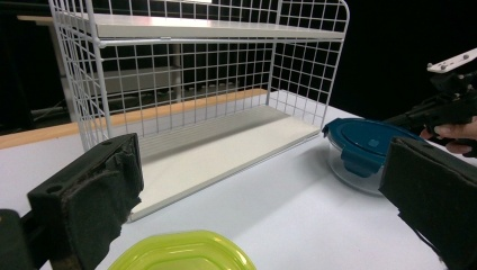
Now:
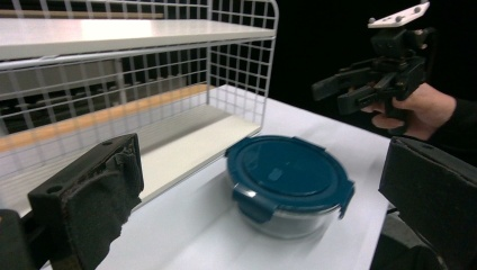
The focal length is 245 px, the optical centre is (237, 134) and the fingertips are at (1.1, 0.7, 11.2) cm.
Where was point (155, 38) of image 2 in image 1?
[227, 31]
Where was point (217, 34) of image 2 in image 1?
[285, 31]
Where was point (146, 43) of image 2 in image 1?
[220, 34]
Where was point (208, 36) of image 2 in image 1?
[276, 33]
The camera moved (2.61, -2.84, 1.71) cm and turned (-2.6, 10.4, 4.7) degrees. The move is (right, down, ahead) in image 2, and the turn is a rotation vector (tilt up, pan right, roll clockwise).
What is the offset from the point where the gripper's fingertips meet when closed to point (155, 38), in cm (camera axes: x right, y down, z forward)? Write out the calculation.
In image 1: (227, 31)
Lens distortion: small
Corrected for the turn = (227, 31) rotated by (2.6, -10.4, -4.7) degrees = (172, 18)
Parallax in y = 18 - 38 = -20 px
Pixels from centre = 18 - 134 = -116 px
Depth = (focal length * move down - pixels from centre * move ahead) / parallax = (245 * (-2.84) - (-116) * 1.71) / (-20) = (-695.8 - (-198.36)) / (-20) = -497.44 / (-20) = 24.9 cm
Right of the camera = (x - centre x) * depth / focal length = (155 - 237) * 24.9 / 245 = -8.3 cm
Down from the camera = (y - centre y) * depth / focal length = (38 - 134) * 24.9 / 245 = -9.8 cm
Offset = (right, down, depth) - fingertips = (-8.3, -9.8, 24.9) - (1.1, 0.7, 11.2) = (-9.4, -10.5, 13.7) cm
Would the fingertips close on that exact spot? no
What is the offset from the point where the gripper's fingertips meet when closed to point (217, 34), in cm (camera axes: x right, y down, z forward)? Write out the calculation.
In image 1: (285, 31)
Lens distortion: small
Corrected for the turn = (285, 31) rotated by (2.6, -10.4, -4.7) degrees = (231, 18)
Parallax in y = 18 - 34 = -16 px
Pixels from centre = 18 - 134 = -116 px
Depth = (focal length * move down - pixels from centre * move ahead) / parallax = (245 * (-2.84) - (-116) * 1.71) / (-16) = (-695.8 - (-198.36)) / (-16) = -497.44 / (-16) = 31.1 cm
Right of the camera = (x - centre x) * depth / focal length = (217 - 237) * 31.1 / 245 = -2.5 cm
Down from the camera = (y - centre y) * depth / focal length = (34 - 134) * 31.1 / 245 = -12.7 cm
Offset = (right, down, depth) - fingertips = (-2.5, -12.7, 31.1) - (1.1, 0.7, 11.2) = (-3.6, -13.4, 19.9) cm
Would the fingertips close on that exact spot? no
